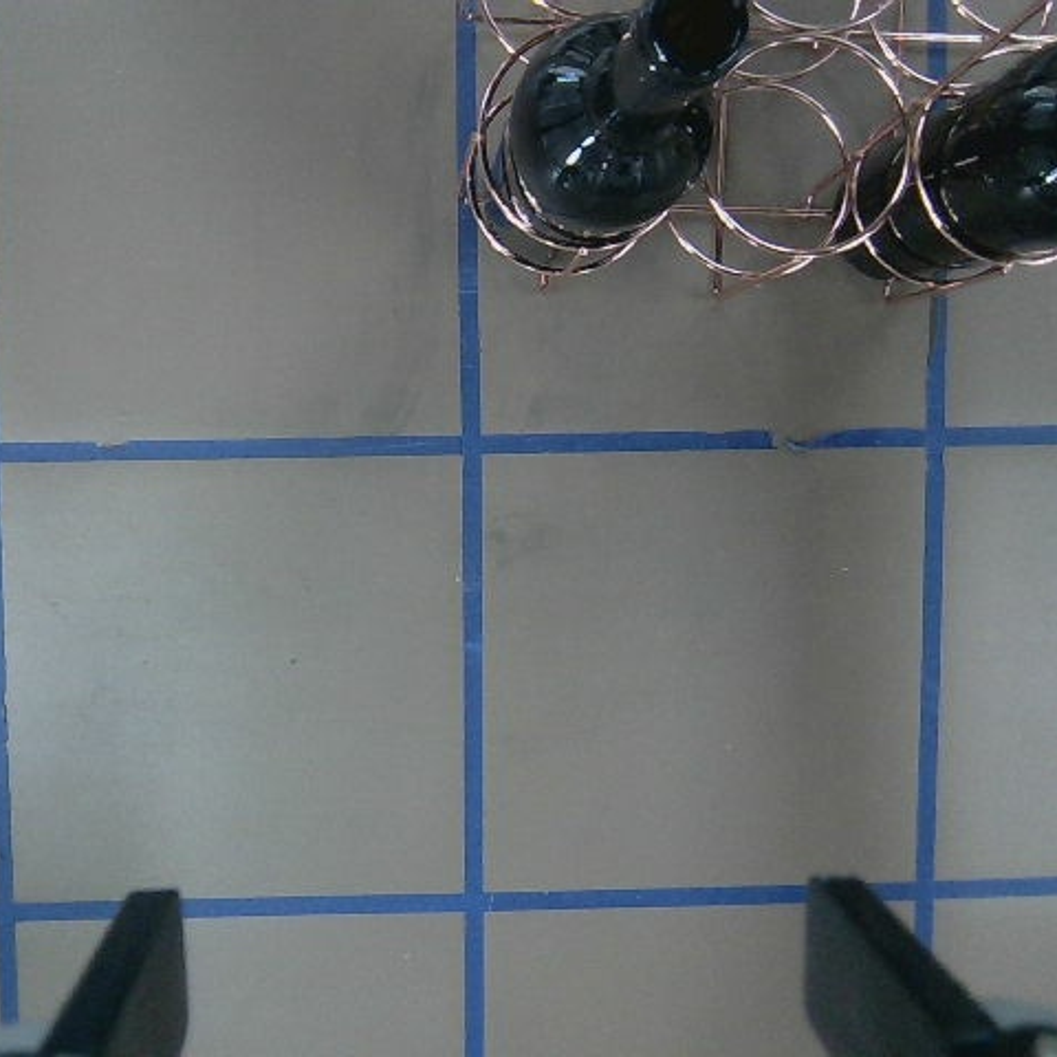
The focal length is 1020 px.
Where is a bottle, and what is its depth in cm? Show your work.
Pixel: (1016, 155)
Edge pixels: (966, 97), (1010, 261)
Size in the image = sqrt((1010 - 966)^2 + (261 - 97)^2) = 170 px
Actual size ≈ 6.5 cm
Depth = focal length * actual size / size in the image = 1020 * 6.5 / 170 = 39.0 cm
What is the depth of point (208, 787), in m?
0.528
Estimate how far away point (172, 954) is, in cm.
13.7
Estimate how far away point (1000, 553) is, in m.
0.527
